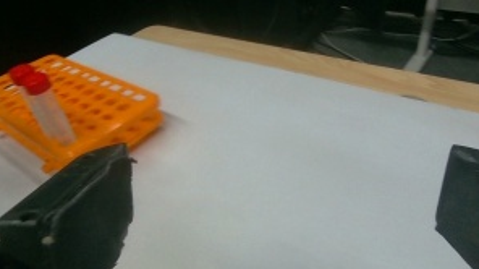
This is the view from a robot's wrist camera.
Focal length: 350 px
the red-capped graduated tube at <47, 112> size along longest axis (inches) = 3
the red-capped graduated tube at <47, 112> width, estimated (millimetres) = 25
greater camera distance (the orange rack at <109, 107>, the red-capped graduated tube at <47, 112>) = orange rack
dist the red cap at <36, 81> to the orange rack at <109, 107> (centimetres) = 10
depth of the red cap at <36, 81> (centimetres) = 29
